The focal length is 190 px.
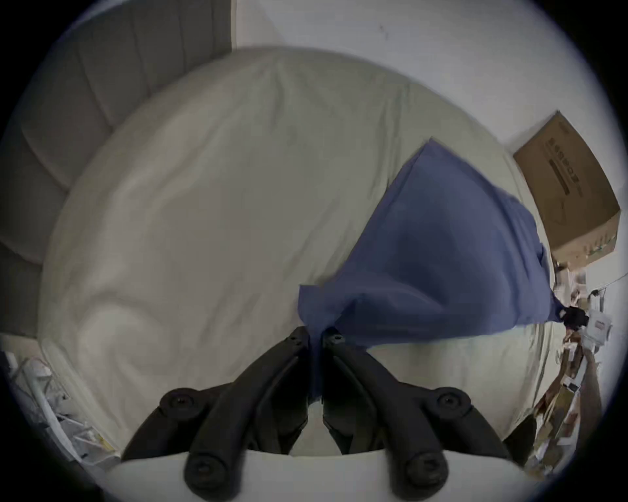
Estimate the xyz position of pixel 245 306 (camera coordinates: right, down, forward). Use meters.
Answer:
(-0.049, 0.039, 0.123)

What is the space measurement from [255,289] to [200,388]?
0.302 feet

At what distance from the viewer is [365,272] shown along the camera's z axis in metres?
0.138

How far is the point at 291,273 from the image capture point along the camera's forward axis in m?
0.136

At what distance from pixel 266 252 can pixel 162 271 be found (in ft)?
0.300

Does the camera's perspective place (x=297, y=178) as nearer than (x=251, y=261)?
No

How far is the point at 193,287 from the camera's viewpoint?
120 mm

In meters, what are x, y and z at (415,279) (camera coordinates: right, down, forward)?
(0.083, 0.023, 0.137)

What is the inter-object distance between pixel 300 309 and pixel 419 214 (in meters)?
0.139

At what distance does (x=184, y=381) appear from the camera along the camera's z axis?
9.6cm

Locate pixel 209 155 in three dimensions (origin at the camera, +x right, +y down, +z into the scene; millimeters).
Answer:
(-111, -103, 160)

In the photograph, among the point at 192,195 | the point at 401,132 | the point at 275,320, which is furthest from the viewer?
the point at 401,132

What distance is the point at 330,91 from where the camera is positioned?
23.8cm

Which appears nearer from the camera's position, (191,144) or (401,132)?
(191,144)

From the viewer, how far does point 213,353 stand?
0.354 feet

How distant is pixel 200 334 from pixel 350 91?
403mm

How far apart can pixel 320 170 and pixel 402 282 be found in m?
0.126

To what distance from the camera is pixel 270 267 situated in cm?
13.5

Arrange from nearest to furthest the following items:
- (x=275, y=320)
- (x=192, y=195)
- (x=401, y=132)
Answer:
(x=275, y=320)
(x=192, y=195)
(x=401, y=132)

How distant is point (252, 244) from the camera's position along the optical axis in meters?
0.138

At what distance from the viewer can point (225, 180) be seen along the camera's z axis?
0.502ft

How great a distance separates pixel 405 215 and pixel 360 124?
0.499 ft

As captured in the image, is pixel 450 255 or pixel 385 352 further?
pixel 450 255
